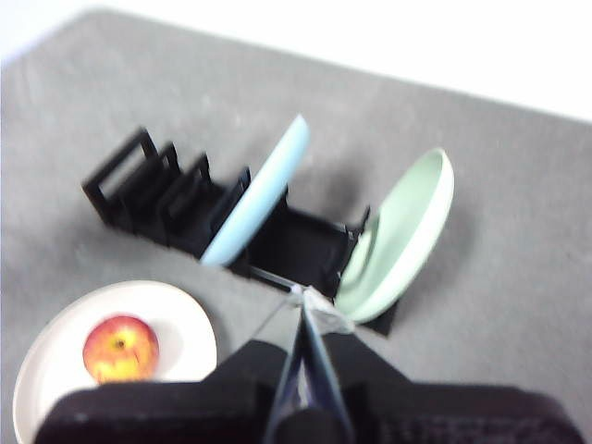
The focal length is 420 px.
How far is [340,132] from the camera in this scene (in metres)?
0.675

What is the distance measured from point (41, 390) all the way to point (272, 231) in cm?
30.1

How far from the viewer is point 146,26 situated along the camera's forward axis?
878mm

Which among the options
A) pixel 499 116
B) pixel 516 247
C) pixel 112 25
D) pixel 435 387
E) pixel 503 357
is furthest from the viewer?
pixel 112 25

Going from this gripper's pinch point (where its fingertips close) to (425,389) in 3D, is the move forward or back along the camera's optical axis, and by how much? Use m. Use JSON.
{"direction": "back", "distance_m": 0.076}

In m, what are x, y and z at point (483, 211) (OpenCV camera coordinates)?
(0.245, -0.013, 0.571)

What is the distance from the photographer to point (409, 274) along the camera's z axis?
348mm

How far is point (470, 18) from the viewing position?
2.106ft

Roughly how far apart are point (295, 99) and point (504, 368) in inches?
20.37

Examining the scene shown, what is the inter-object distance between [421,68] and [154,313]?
1.941 feet

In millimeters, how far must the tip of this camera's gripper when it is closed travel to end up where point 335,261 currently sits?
376

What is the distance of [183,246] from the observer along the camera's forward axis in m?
0.527

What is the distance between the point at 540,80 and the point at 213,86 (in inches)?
21.52

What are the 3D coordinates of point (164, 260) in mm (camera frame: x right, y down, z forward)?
(-178, 51, 534)

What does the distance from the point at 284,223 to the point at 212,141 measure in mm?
208

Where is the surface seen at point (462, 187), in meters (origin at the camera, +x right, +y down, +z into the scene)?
(0.227, -0.048, 0.600)

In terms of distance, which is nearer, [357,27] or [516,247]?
[516,247]

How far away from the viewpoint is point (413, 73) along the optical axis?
75.0cm

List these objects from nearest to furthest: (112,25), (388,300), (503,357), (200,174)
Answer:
(388,300), (503,357), (200,174), (112,25)

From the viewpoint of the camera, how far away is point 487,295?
494mm

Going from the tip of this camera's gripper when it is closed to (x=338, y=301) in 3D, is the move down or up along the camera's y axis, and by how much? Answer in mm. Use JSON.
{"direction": "down", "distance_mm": 63}

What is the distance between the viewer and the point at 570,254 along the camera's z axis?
526 millimetres

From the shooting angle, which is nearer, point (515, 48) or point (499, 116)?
point (515, 48)

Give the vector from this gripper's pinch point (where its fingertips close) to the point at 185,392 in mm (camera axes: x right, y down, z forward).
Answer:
(-16, -3, -78)

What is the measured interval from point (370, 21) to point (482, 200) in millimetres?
363

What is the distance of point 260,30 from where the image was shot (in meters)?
0.817
